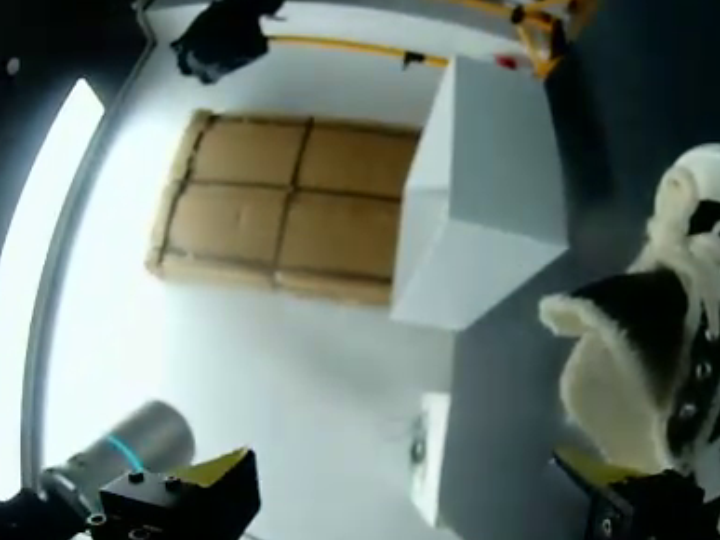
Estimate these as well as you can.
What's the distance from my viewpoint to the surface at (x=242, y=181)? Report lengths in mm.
1624 millimeters
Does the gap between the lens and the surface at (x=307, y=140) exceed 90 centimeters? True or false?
true
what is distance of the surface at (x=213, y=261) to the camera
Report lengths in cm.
152.5 centimeters
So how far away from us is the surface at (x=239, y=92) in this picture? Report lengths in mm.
1892 millimeters
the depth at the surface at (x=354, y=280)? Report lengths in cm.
150.2 centimeters
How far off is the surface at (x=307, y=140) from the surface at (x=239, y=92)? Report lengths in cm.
60.3 centimeters
